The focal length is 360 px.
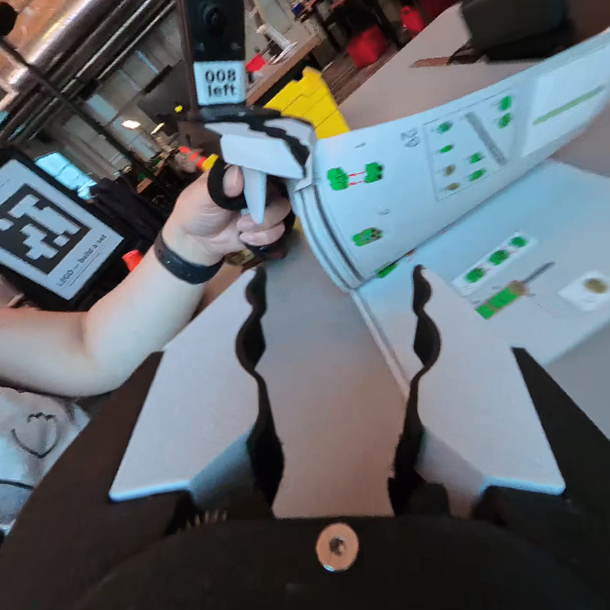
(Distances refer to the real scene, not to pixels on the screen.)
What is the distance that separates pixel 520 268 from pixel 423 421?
0.174 metres

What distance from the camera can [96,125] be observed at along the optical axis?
248.7cm

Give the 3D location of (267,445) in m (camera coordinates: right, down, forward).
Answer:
(-0.022, 0.098, 0.254)

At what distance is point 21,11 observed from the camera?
541.3 cm

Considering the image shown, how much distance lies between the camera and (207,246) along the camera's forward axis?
337 millimetres

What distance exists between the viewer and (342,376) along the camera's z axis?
25.0cm

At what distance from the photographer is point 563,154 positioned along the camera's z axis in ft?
0.761

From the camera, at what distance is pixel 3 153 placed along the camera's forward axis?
2.784 ft

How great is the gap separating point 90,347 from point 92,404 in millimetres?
69

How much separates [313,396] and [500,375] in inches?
7.44

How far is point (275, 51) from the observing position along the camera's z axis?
7.419 ft

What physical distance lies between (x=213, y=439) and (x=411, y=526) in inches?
1.55

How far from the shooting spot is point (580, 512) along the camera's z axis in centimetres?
5.3

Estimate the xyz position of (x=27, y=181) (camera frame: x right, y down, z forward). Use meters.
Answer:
(-0.606, -0.274, 0.874)

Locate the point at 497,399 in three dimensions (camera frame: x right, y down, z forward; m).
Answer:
(0.042, 0.021, 0.073)

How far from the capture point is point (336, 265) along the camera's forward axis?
229 mm

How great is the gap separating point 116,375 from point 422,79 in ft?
1.928
